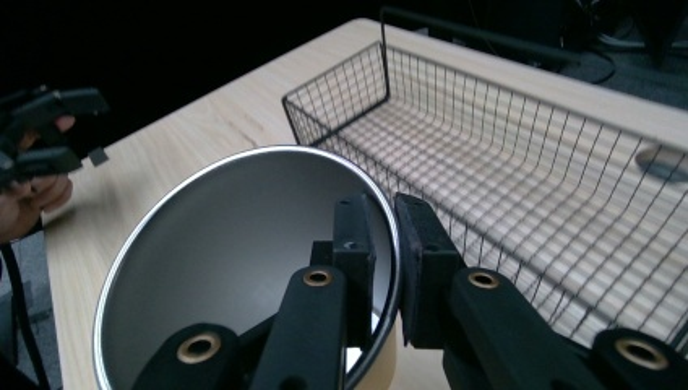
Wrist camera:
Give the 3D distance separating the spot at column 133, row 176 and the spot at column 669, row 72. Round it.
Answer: 1.90 m
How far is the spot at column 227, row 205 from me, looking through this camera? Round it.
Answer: 0.11 m
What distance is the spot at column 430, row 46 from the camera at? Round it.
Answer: 0.55 m
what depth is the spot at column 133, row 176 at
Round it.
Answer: 0.47 m
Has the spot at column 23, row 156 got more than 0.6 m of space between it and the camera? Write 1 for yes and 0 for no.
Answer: 0
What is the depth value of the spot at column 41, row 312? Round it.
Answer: 1.18 m
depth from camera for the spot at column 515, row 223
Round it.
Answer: 0.30 m
